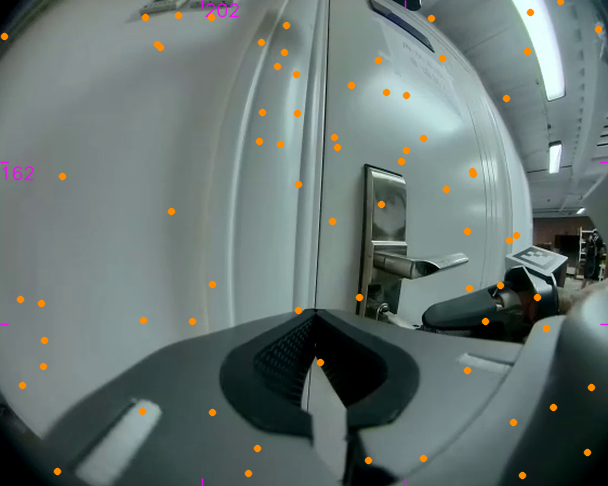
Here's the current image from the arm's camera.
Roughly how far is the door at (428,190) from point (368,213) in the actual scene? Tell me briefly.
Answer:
Just about 153mm.
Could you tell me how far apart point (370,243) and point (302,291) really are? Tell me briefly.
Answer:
About 97mm.
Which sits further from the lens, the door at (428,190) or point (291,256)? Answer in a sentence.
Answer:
The farther one is the door at (428,190).
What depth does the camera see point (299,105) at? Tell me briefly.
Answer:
Depth: 145mm.
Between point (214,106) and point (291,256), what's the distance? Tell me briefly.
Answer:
roughly 168mm
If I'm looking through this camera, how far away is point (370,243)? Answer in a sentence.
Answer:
Its depth is about 187mm.
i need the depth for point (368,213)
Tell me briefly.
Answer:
Around 187mm.
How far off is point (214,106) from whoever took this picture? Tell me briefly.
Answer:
Close to 119mm.
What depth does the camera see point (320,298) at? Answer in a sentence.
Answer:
That's 183mm.
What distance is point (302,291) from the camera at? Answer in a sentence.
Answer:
It's about 170mm away.
